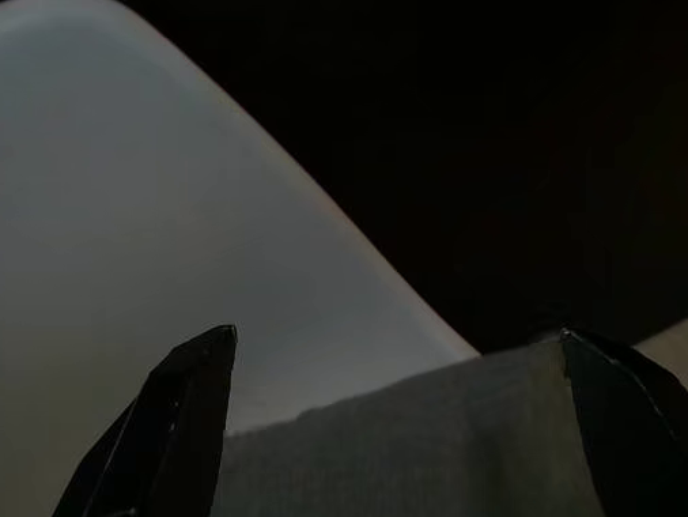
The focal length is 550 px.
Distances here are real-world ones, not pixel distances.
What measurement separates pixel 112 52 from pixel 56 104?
0.046 meters

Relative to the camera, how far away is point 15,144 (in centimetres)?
33.7

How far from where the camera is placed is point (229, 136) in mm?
365

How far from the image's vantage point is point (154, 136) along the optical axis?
35.6 cm

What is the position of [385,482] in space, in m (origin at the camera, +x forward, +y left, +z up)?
(0.293, -0.022, -0.121)

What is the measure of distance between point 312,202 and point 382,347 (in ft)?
0.432

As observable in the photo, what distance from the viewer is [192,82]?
1.140 ft

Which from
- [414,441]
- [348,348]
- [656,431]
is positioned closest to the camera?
[656,431]

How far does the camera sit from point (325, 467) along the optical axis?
312mm

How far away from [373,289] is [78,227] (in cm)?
21.3

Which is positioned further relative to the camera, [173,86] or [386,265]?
[386,265]

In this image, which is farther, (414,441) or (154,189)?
(154,189)

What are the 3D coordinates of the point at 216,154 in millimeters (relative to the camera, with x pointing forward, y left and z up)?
(369, 84, 69)

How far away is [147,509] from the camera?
66 mm

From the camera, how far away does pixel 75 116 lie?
342 mm

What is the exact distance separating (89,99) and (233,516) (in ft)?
0.861

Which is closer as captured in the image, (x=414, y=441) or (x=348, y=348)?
(x=414, y=441)

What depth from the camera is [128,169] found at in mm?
360

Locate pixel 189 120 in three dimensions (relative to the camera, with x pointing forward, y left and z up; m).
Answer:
(0.357, 0.099, 0.088)

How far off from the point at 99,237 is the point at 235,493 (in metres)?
0.188

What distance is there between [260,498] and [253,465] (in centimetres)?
2.3

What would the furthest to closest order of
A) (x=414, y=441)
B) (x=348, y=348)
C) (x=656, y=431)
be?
1. (x=348, y=348)
2. (x=414, y=441)
3. (x=656, y=431)

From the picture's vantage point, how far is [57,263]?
365 mm
